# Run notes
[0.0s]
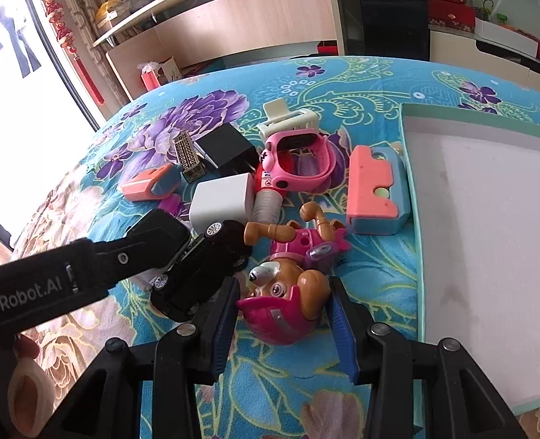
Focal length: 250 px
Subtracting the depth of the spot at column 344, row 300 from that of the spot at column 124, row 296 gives 68 mm.
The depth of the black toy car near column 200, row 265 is 136 mm.
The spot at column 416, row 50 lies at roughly 821 mm from the camera.
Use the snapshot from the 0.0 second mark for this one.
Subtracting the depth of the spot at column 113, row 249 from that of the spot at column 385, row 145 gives 102 mm.
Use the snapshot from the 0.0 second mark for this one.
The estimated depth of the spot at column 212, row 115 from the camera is 302 mm.
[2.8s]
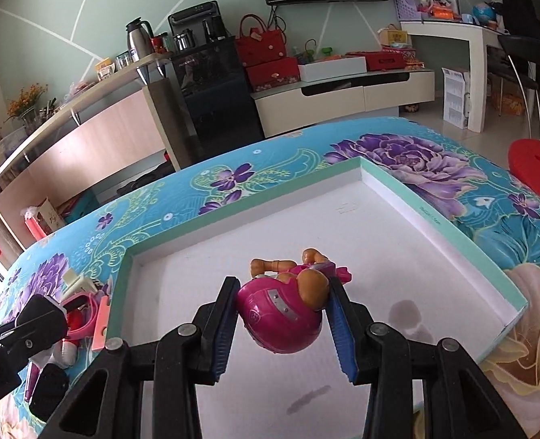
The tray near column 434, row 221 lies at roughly 172 mm from the camera.
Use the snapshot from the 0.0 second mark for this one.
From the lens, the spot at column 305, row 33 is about 1086 mm away.
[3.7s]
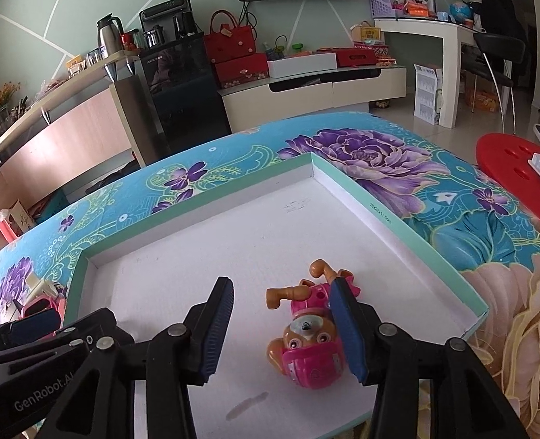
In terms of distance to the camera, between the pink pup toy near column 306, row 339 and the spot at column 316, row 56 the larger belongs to the spot at column 316, row 56.
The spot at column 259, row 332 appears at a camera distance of 154 mm.
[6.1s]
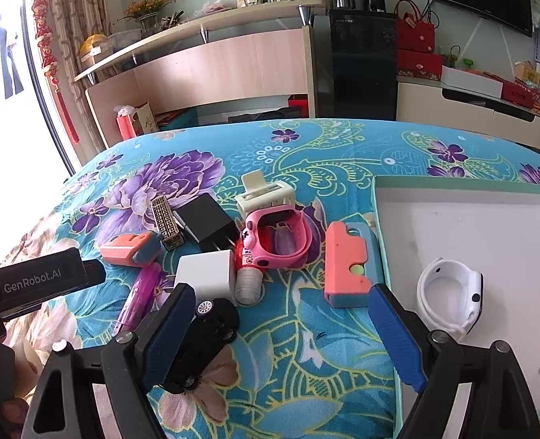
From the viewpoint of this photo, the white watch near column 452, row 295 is 140 mm away.
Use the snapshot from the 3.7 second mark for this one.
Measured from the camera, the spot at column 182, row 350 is 69 mm away.
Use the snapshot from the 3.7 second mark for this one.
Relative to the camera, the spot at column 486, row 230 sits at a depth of 160 mm.
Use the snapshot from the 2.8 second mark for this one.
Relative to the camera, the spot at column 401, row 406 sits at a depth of 42 mm.
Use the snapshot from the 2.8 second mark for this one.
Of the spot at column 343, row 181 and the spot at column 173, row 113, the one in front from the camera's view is the spot at column 343, row 181.
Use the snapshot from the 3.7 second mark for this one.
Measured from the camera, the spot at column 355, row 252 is 187 mm away.
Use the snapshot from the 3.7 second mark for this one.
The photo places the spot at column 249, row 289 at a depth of 182 mm.
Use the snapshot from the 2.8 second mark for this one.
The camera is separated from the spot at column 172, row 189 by 379 mm.
